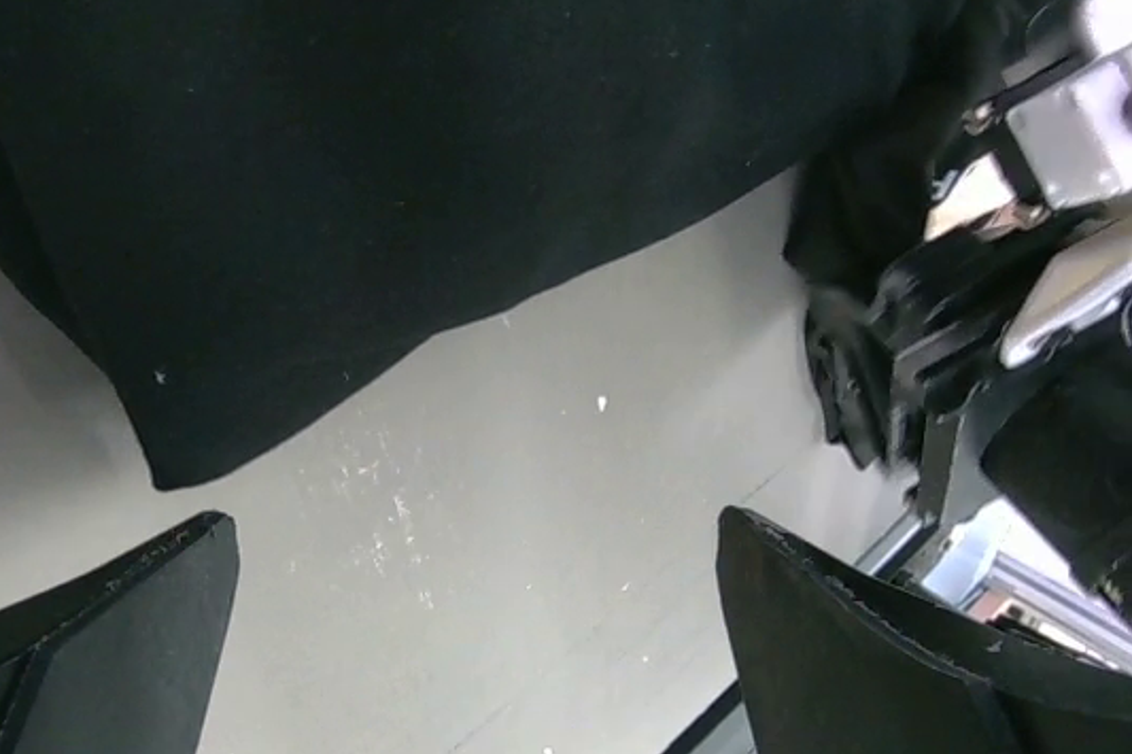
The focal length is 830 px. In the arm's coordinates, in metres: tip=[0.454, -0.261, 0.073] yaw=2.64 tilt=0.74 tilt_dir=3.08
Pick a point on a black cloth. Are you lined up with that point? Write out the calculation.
Black cloth: pixel (266, 151)
Spot straight below the gripper: (323, 411)
Offset right in the picture ~ -0.020 m
Offset up in the picture ~ 0.068 m
Picture right, in the arm's axes = (cos(yaw), sin(yaw)) = (cos(2.64), sin(2.64)) = (-0.877, 0.481)
Picture up, in the arm's axes = (-sin(yaw), cos(yaw)) = (-0.481, -0.877)
Move = offset right * picture right + offset up * picture up = -0.020 * (-0.877, 0.481) + 0.068 * (-0.481, -0.877) = (-0.015, -0.069) m
New position = tip + move = (0.454, -0.261) + (-0.015, -0.069) = (0.439, -0.330) m
Length of the move = sqrt((-0.015)**2 + (-0.069)**2) = 0.071 m
Lined up (within 0.02 m)? 0.071 >= 0.02, so no
